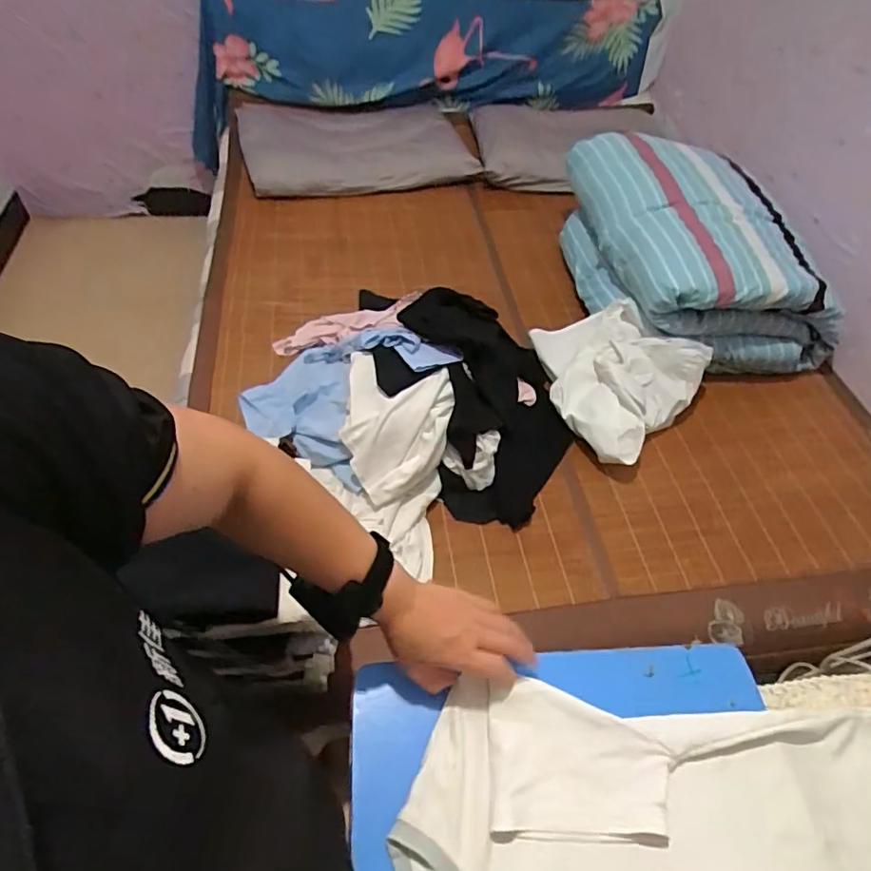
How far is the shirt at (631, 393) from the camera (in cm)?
119.7
